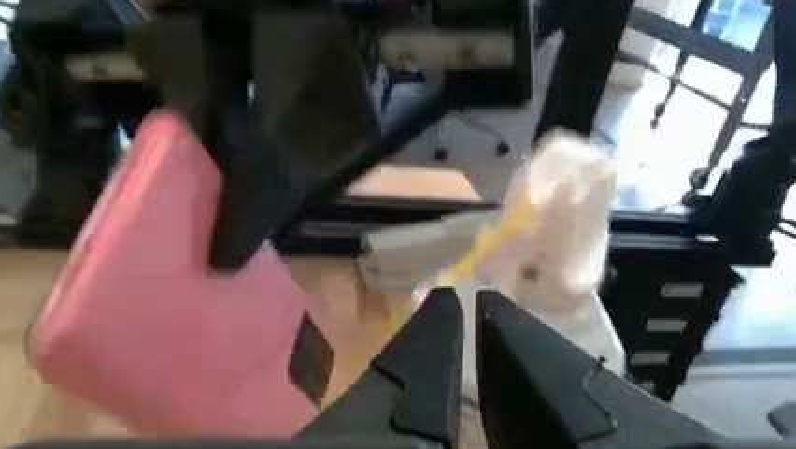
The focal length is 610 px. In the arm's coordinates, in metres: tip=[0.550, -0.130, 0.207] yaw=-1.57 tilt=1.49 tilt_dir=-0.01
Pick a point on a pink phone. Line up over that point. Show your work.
Pink phone: at (184, 345)
Going straight down, the gripper lands: below the image
Error right in the image ~ -0.067 m
Error up in the image ~ 0.043 m
Image right, in the arm's axes = (cos(yaw), sin(yaw)) = (cos(-1.57), sin(-1.57)) = (0.001, -1.000)
Image up, in the arm's axes = (-sin(yaw), cos(yaw)) = (1.000, 0.001)
Move = error right * image right + error up * image up = -0.067 * (0.001, -1.000) + 0.043 * (1.000, 0.001) = (0.043, 0.067) m
Target = tip + move = (0.550, -0.130) + (0.043, 0.067) = (0.593, -0.063) m
Length of the move = sqrt(0.043**2 + 0.067**2) = 0.080 m
Lined up before the move (within 0.02 m)? 0.080 >= 0.02, so no
